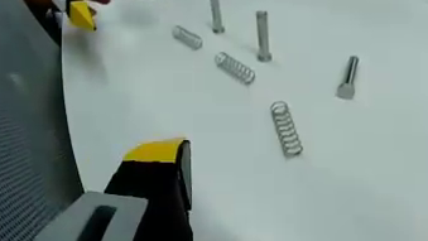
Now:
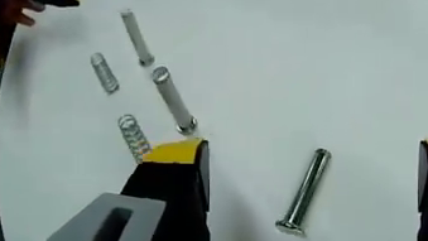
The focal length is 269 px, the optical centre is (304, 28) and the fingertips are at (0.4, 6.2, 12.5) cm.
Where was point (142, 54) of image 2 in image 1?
[216, 25]
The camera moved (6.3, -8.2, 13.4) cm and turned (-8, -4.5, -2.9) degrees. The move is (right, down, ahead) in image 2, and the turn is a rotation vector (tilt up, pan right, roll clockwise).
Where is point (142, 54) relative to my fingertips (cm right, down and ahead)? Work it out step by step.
In image 1: (216, 25)
Lens distortion: too large to triangulate
Depth ≈ 21.5 cm
Right of the camera ≈ -15.0 cm
Down from the camera ≈ 2.5 cm
Offset = (right, down, depth) - fingertips = (-15.0, 2.5, 21.5) - (0.4, 6.2, 12.5) = (-15.4, -3.7, 9.0) cm
Between the fingers? no
